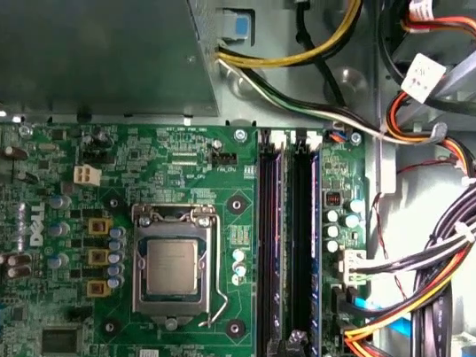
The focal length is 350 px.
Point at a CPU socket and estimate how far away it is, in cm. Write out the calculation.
Pixel: (175, 270)
Edge pixels: (175, 204), (176, 320)
Size in pixels = √((176 − 175)² + (320 − 204)²) = 116 px
True size ≈ 7.0 cm
Depth = focal length × true size / size in pixels = 350 × 7.0 / 116 = 21.1 cm
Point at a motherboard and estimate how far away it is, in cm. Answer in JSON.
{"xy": [142, 276], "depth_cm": 20.7}
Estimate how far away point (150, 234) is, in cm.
21.0
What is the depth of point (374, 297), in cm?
22.5
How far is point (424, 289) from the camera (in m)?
0.168
